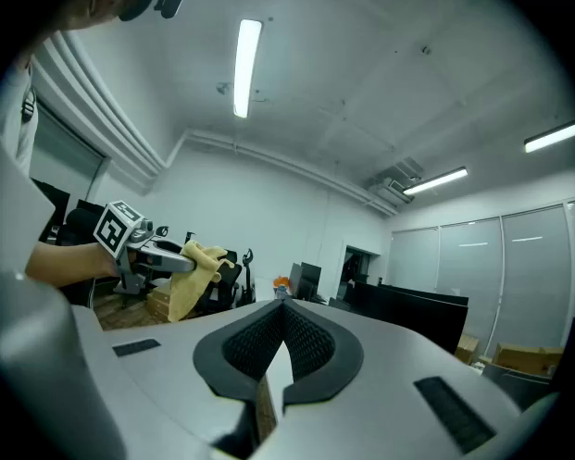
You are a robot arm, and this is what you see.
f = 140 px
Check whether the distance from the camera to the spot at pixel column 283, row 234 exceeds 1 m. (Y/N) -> Y
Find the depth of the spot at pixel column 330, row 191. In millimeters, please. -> 2914 mm
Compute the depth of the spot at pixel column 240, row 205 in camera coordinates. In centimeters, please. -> 236.8 cm
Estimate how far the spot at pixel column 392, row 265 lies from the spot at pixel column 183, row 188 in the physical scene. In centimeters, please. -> 461.0 cm
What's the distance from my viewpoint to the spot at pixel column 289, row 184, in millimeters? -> 2668 mm
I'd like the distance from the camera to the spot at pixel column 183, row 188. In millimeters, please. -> 2117 mm
